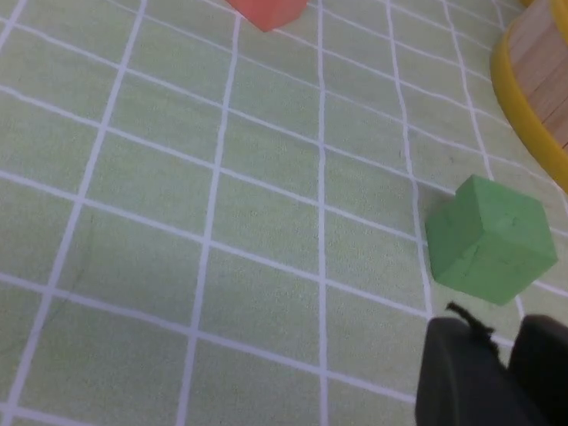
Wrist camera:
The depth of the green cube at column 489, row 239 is 27.4 cm.
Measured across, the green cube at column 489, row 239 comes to 5.4 cm.
